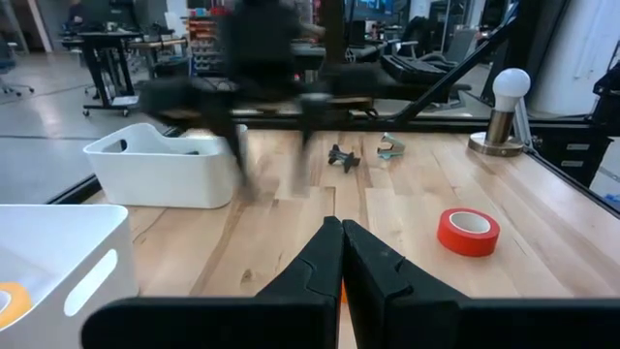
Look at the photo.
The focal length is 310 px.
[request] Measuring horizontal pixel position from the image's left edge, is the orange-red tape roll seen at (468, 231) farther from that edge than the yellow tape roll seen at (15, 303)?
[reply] yes
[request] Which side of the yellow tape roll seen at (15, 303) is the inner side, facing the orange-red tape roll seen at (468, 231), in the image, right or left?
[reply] right
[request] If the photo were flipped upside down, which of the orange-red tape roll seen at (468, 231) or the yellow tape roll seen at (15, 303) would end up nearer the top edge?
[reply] the yellow tape roll
